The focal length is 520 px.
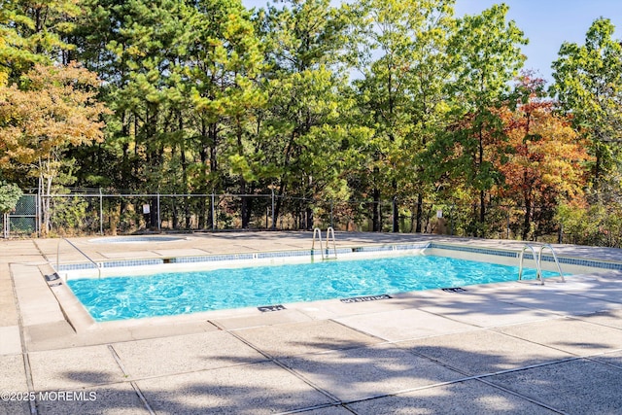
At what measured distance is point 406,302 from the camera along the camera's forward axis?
7.10 metres

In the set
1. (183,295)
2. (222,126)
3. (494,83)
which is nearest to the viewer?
(183,295)

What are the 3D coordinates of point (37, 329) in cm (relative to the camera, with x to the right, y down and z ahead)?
(-301, 135, 571)

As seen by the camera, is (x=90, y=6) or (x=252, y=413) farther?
(x=90, y=6)

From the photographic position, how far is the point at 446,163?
18.6 metres

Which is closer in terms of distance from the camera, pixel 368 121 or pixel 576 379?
pixel 576 379

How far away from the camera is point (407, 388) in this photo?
4000 mm

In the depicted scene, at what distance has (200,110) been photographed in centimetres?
2103

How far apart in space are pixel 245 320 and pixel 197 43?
67.4 ft

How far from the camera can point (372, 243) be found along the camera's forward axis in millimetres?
15852

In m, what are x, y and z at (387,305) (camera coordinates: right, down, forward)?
(1.02, 1.31, 6.93)

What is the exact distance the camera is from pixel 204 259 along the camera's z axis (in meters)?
12.7

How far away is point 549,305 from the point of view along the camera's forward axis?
22.8 ft

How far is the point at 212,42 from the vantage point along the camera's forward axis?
20.6 m

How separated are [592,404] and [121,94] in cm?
2164

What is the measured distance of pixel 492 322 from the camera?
6051 millimetres

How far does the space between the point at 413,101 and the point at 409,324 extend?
1789cm

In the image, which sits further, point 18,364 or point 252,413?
point 18,364

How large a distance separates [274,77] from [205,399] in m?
20.8

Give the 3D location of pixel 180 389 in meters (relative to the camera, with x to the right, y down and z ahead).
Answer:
(-0.99, 1.38, 3.95)

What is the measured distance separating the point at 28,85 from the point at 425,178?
15.3 metres

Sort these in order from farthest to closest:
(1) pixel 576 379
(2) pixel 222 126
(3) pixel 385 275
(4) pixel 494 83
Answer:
(2) pixel 222 126 → (4) pixel 494 83 → (3) pixel 385 275 → (1) pixel 576 379

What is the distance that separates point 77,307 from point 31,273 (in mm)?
3789
